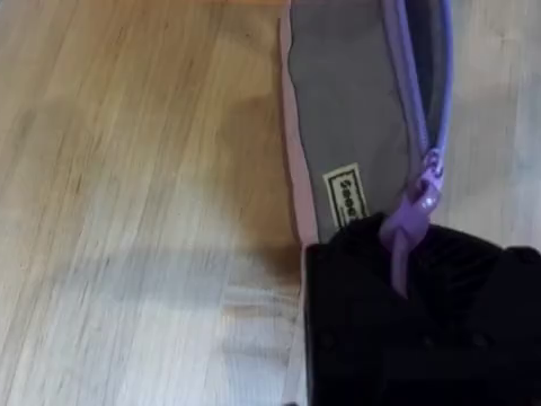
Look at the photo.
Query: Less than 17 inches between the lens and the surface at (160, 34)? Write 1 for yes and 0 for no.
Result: 1
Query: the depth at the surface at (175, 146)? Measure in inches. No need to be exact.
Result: 11 inches
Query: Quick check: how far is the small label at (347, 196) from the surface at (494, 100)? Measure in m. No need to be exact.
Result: 0.19 meters
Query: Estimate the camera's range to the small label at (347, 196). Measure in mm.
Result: 200 millimeters
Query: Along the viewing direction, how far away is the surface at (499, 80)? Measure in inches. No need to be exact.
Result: 12 inches
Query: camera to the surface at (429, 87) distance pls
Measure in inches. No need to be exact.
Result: 7 inches
